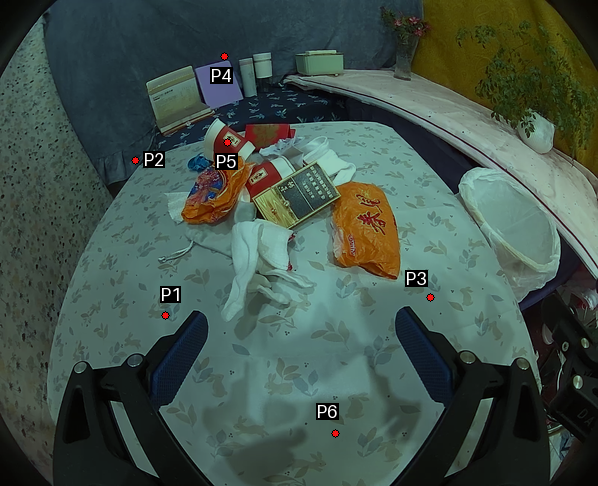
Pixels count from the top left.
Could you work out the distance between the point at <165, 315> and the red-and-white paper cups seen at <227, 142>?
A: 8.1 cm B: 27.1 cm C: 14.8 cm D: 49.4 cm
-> B
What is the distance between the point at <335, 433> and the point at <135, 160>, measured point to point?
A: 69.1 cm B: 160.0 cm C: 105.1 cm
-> C
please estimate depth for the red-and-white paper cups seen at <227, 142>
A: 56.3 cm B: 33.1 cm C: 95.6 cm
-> B
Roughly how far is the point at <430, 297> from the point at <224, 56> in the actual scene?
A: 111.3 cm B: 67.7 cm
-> A
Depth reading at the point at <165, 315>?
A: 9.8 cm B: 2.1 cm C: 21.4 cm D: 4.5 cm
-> C
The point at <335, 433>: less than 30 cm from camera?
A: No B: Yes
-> B
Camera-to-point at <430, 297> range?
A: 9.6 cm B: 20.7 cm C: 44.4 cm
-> B
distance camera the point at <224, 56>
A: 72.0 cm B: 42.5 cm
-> A
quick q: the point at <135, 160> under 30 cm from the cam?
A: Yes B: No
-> B
